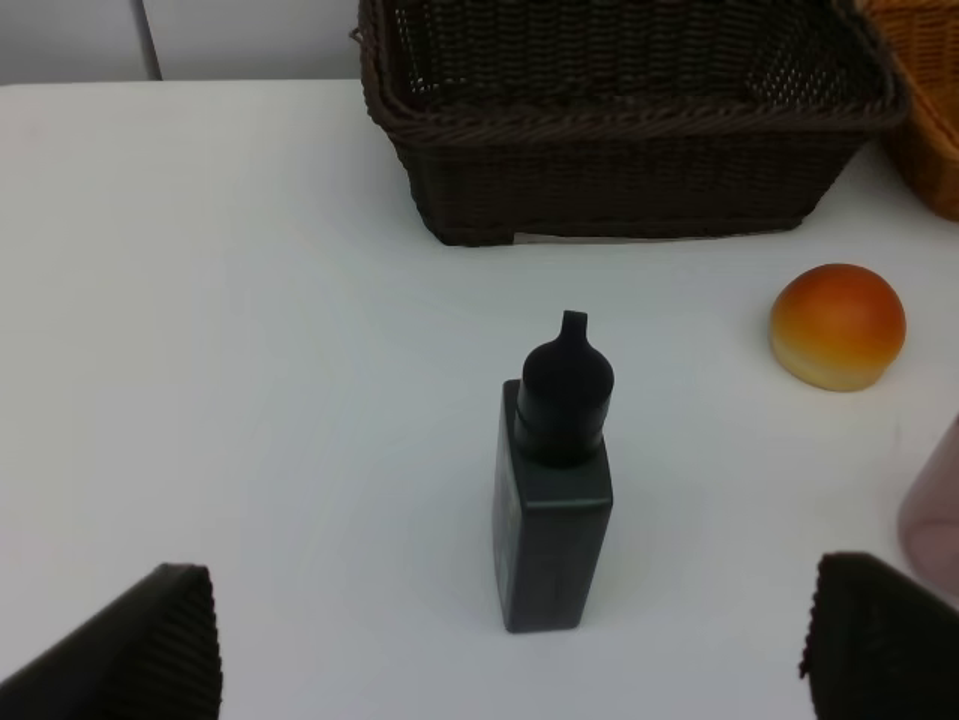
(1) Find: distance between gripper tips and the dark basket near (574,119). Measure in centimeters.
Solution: 36.4
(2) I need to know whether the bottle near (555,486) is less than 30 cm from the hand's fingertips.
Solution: yes
